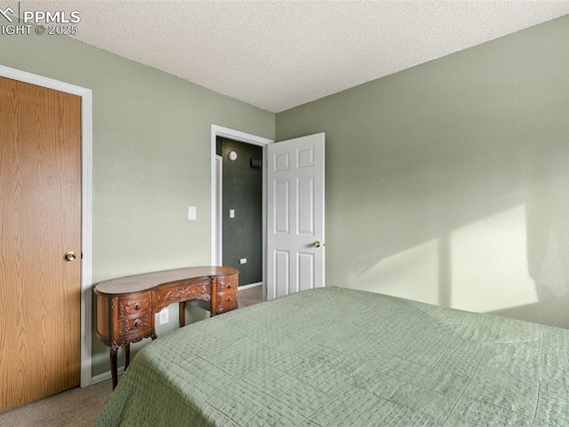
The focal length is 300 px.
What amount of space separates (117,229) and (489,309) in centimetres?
284

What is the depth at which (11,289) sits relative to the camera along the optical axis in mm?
1832

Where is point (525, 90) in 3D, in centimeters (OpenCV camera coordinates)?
(165, -84, 212)

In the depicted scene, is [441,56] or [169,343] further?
[441,56]

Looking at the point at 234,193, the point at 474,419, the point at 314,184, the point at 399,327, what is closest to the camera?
the point at 474,419

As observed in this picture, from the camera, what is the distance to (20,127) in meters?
1.87

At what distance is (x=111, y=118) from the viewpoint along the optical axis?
7.48ft

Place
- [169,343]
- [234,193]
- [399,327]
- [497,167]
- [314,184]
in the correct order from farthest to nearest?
[234,193]
[314,184]
[497,167]
[399,327]
[169,343]

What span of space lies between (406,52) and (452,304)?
1.99m

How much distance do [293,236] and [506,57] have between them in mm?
2306

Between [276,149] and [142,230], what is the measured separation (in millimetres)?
1722

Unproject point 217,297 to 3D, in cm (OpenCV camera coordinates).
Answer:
(-53, 67, 239)

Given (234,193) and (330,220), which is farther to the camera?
(234,193)

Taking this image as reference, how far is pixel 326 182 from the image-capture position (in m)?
3.21

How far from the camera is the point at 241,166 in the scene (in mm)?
4891

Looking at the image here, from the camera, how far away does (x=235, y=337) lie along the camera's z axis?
1170 mm

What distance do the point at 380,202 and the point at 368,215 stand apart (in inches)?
6.3

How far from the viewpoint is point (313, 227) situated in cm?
316

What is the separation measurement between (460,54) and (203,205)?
97.9 inches

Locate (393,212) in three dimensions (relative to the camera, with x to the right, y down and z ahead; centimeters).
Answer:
(97, 0, 273)

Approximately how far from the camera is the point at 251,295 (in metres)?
4.49

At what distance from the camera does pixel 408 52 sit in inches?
93.6

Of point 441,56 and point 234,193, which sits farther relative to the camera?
point 234,193
